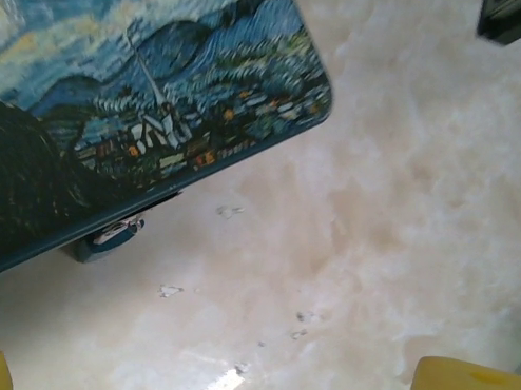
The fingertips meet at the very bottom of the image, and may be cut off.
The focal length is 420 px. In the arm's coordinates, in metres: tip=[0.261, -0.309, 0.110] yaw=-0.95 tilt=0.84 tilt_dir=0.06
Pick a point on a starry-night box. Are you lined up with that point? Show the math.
Starry-night box: at (37, 103)
Spot straight below the gripper: (96, 349)
Gap right in the image ≈ -0.041 m
Gap up in the image ≈ 0.065 m
Image right, in the arm's axes = (cos(yaw), sin(yaw)) = (cos(-0.95), sin(-0.95)) = (0.582, -0.813)
Image up, in the arm's axes = (-sin(yaw), cos(yaw)) = (0.813, 0.582)
Move = gap right × image right + gap up × image up = -0.041 × (0.582, -0.813) + 0.065 × (0.813, 0.582) = (0.029, 0.071) m
Target = tip + move = (0.261, -0.309) + (0.029, 0.071) = (0.290, -0.238) m
Length of the move = √(0.029² + 0.071²) = 0.077 m
Lined up (within 0.02 m)? 0.077 ≥ 0.02, so no
